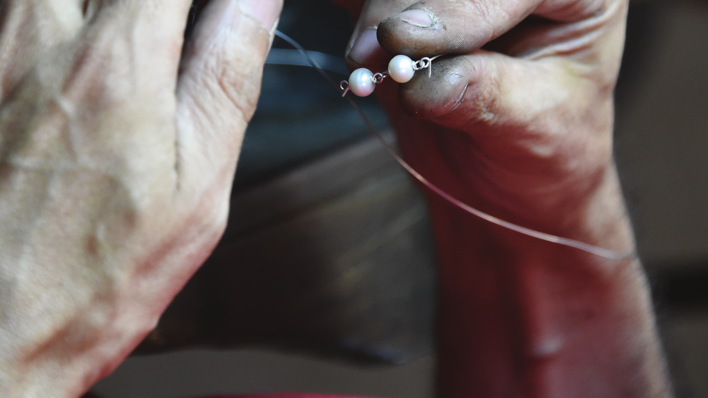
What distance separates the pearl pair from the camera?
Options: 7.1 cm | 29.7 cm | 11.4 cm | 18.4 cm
18.4 cm
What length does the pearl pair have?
2.0 cm
